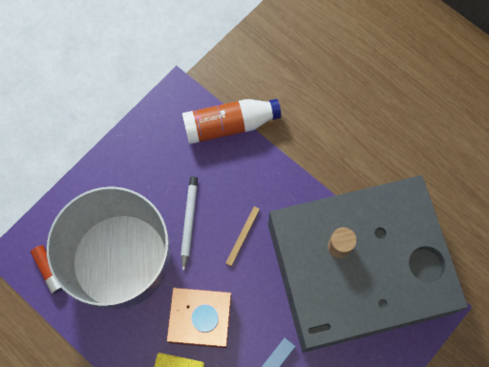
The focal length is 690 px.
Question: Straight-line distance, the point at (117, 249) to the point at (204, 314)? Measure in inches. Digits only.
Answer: 6.7

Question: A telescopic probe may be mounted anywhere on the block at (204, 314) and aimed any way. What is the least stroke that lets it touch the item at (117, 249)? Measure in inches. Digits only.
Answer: 0.7

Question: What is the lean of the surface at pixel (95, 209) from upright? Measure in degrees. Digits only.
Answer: 7

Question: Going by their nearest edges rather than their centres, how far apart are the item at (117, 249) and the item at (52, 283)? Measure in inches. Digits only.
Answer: 0.5

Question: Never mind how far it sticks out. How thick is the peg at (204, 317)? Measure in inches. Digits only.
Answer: 1.4

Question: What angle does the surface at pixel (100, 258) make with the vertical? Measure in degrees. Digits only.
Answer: 90

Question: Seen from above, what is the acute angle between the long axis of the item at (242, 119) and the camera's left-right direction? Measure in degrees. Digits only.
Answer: 13

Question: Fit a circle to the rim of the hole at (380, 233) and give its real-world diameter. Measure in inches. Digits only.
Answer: 0.6

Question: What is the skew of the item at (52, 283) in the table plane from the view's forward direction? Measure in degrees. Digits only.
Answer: 31

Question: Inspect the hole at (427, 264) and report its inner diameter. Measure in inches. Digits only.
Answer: 1.9

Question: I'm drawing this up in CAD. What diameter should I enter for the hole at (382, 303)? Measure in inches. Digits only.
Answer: 0.5

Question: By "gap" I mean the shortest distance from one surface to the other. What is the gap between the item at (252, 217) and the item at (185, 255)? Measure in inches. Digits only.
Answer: 2.1

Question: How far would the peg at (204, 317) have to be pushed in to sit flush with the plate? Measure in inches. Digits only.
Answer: 0.5

